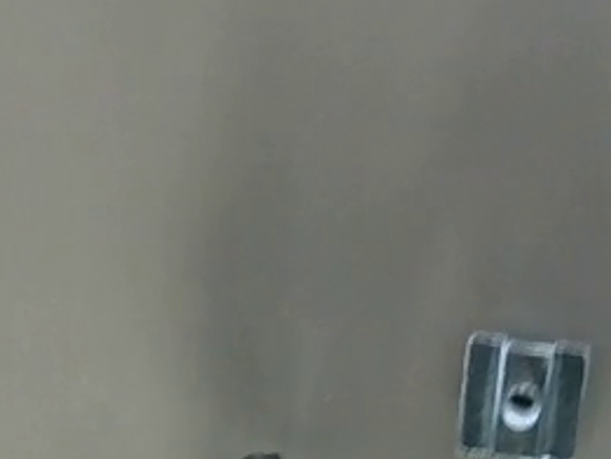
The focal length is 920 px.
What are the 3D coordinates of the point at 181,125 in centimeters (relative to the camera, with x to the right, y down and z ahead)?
(-1.9, -1.6, 15.6)

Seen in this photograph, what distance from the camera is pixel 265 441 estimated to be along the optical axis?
0.514 feet

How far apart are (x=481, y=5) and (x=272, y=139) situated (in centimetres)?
3.9

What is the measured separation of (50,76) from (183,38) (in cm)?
2.3

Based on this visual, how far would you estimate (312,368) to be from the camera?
0.504 feet

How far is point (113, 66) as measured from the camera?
0.158m

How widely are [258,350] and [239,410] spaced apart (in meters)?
0.011

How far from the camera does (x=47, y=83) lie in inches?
6.34

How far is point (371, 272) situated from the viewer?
0.492ft

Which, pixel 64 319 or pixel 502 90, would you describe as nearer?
pixel 502 90

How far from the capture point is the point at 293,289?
153 millimetres

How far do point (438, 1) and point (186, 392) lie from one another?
0.250 feet

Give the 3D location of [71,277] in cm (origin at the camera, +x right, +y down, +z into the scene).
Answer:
(-3.9, 0.9, 16.3)

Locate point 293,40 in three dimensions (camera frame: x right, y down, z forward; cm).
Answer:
(-0.1, -2.9, 15.0)

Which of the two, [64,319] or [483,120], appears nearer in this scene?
[483,120]

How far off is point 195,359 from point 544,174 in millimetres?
66

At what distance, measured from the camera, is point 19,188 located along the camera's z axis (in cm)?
16.4

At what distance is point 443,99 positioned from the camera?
0.145 m

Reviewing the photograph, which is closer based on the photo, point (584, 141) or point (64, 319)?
point (584, 141)

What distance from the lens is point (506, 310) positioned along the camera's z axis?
0.475ft

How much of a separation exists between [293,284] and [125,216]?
0.098 feet
